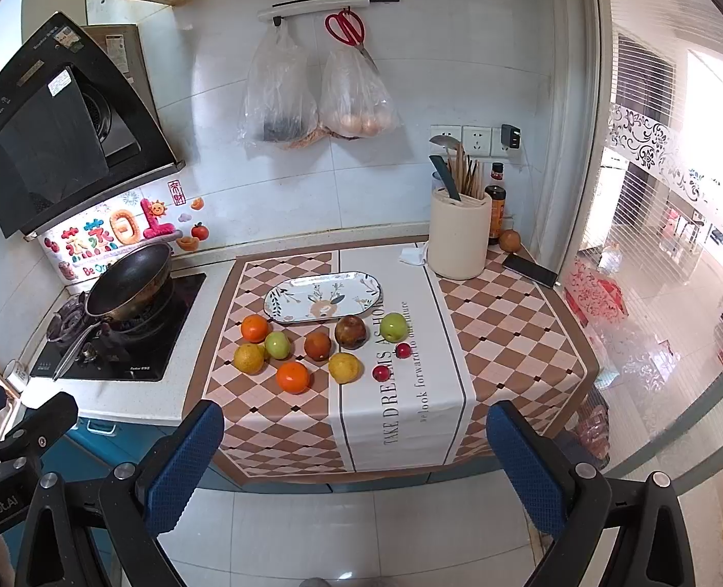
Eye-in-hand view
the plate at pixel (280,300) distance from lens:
0.767 meters.
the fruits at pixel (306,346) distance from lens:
0.611 meters.
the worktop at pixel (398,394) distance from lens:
0.553 meters.
